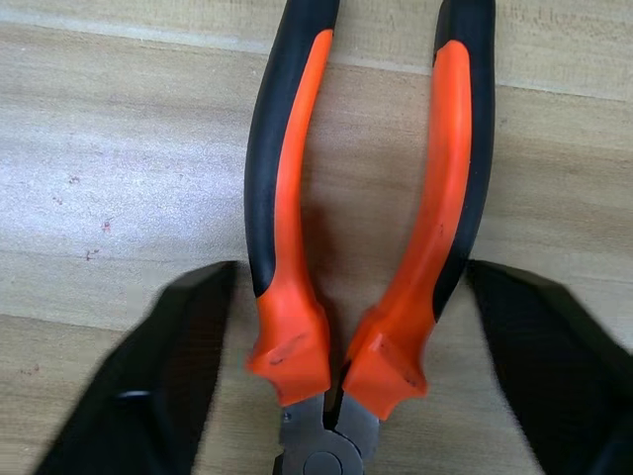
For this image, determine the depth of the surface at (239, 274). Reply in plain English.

That's 105mm.

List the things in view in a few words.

pliers, wooden surface, two black gripper fingers

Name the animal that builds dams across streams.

the beaver

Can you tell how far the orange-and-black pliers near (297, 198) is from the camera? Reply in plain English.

Depth: 88mm.

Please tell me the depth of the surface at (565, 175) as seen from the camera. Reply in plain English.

106mm from the camera.

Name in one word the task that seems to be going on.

grasping

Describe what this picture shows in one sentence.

A pair of pliers with orange and black handles lies on a light wooden surface between two blurry black gripper fingers.

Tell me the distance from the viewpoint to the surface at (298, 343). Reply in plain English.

It's 89mm away.

